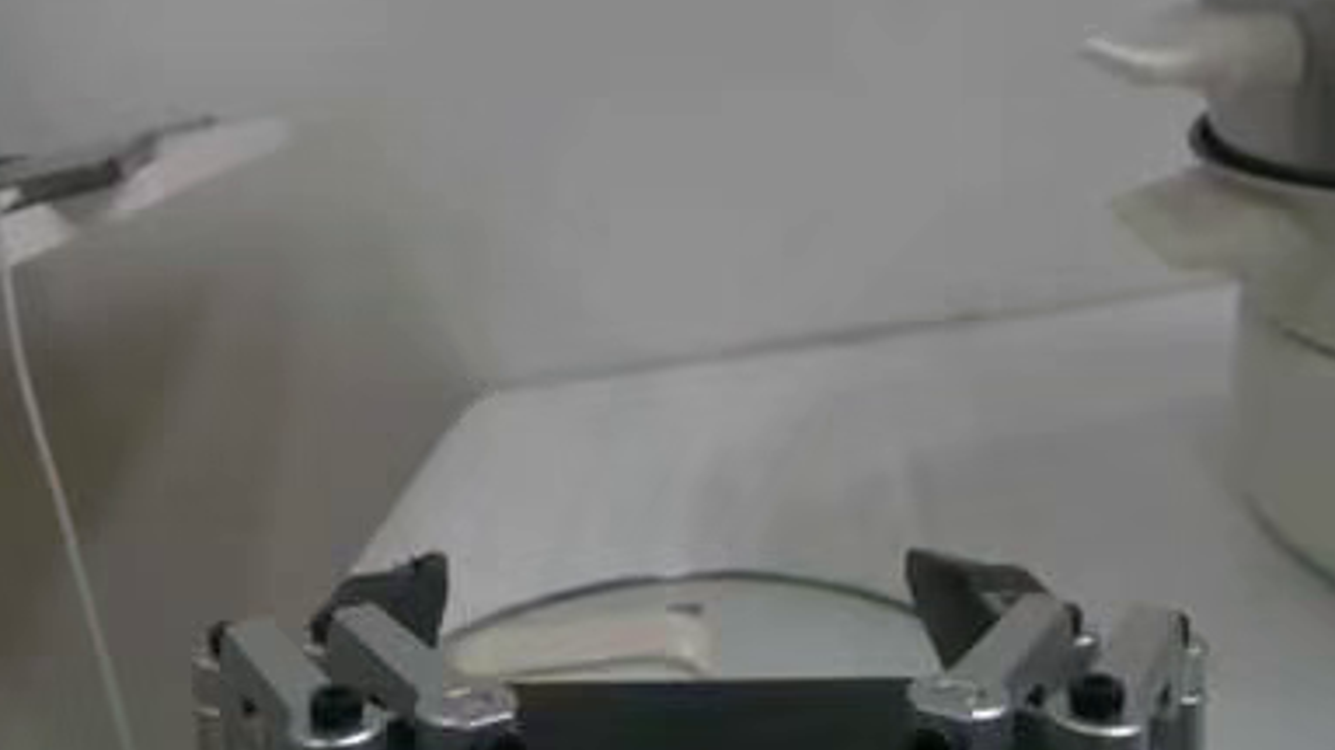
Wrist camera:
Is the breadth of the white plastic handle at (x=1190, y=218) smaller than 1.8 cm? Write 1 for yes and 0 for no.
0
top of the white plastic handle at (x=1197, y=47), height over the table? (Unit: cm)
19 cm.
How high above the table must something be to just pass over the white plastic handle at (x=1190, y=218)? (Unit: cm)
14 cm.
